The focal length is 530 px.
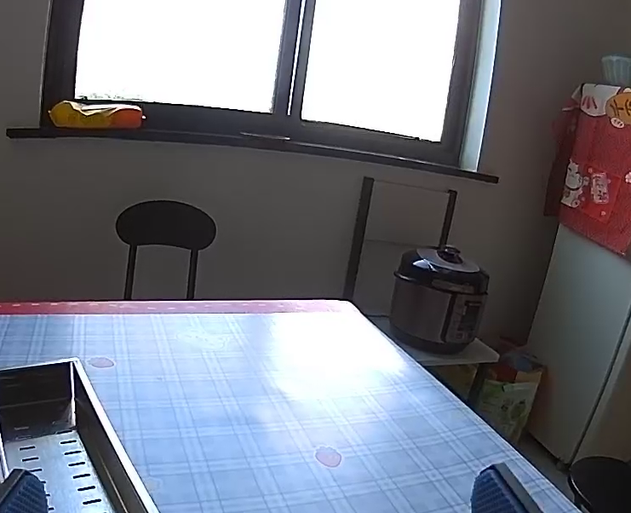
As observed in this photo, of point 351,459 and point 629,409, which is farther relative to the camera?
point 629,409

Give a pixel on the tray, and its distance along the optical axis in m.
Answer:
(88,504), 0.332 m

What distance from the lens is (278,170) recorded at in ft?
4.969

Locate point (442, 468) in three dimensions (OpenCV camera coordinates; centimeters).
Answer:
(12.3, 19.3, 45.2)

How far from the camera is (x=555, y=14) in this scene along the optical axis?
173.1 centimetres

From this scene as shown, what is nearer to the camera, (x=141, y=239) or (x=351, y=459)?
(x=351, y=459)

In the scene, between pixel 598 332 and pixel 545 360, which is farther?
pixel 545 360

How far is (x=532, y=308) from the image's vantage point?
2.090 meters

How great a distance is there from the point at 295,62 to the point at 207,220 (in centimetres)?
63.8

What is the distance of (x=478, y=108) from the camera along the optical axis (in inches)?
70.92

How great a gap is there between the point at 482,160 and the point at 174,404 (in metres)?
1.594

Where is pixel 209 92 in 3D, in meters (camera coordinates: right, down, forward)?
(-0.305, -0.499, 1.505)

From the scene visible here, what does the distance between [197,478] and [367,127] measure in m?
1.522

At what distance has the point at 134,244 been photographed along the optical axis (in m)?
1.241

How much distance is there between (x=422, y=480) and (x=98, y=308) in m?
0.486

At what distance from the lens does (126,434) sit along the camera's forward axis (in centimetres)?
42.5

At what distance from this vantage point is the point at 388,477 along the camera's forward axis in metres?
0.429

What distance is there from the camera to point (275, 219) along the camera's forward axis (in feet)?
5.095
